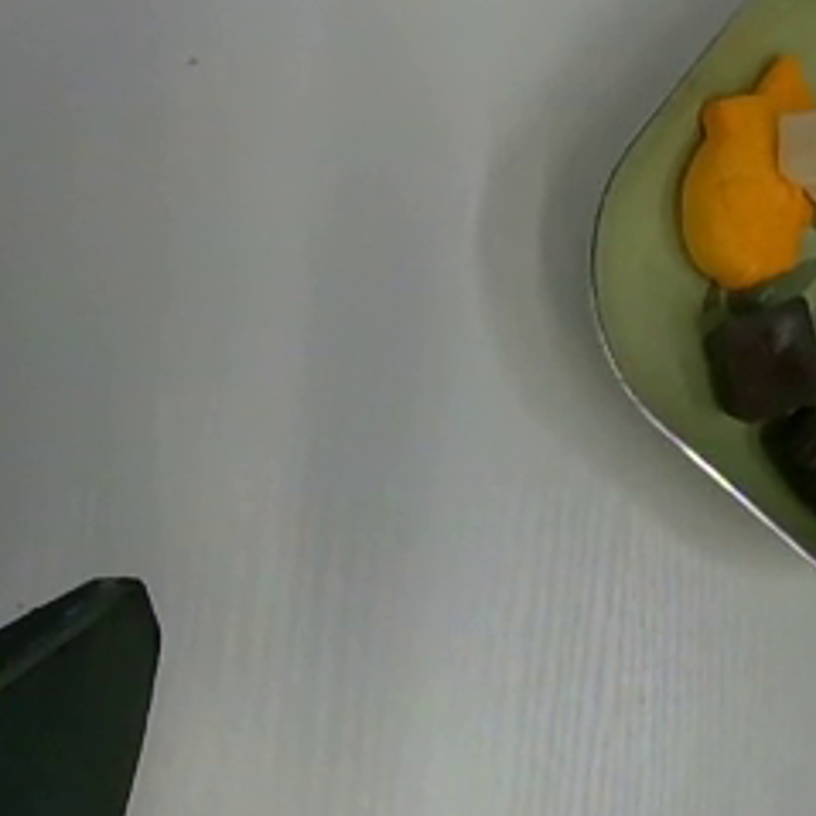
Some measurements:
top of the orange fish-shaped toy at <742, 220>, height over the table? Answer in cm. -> ~2.0 cm
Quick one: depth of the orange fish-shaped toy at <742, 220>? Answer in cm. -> ~33.4 cm
